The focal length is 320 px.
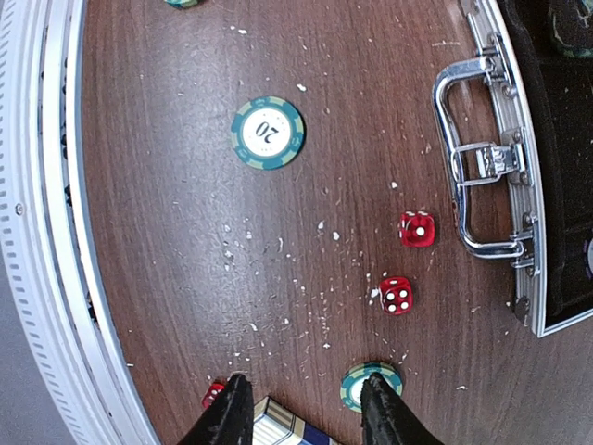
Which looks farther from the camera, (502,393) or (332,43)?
(502,393)

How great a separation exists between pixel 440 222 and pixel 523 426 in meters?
0.205

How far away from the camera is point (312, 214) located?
17.0 cm

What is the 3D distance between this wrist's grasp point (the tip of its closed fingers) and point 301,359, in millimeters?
97

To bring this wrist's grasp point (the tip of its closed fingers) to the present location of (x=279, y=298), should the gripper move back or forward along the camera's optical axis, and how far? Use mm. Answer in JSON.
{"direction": "forward", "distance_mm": 87}

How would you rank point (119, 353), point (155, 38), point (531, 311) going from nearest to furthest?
point (531, 311) < point (155, 38) < point (119, 353)

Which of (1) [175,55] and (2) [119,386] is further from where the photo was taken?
(2) [119,386]

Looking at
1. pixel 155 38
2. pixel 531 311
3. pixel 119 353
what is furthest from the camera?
pixel 119 353

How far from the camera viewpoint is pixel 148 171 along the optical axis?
17.6 cm

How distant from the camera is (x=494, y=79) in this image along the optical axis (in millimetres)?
125

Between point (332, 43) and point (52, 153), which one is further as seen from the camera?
point (52, 153)

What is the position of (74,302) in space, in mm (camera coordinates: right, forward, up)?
(-179, 198, -65)

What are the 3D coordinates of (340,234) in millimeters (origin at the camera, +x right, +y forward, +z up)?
(21, 170, -7)

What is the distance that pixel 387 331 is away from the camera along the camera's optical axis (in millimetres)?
176

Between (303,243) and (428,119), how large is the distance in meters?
0.097

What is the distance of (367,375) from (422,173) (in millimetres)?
123

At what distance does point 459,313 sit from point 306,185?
0.120 meters

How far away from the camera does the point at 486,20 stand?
0.122 m

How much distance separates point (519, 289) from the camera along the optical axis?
157 millimetres

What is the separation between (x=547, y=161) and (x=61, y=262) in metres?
0.320

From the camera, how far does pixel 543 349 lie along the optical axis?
167 millimetres

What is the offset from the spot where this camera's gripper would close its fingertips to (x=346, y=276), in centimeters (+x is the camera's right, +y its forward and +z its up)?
(2.4, 8.1, 2.3)

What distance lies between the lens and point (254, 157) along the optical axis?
166 millimetres

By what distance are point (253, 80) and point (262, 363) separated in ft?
0.564

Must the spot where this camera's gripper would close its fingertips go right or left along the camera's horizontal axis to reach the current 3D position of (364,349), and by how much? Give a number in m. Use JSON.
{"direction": "right", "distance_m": 0.037}

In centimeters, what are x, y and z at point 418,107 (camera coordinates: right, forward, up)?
(6.4, 15.5, 6.1)

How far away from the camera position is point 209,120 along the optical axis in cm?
16.7
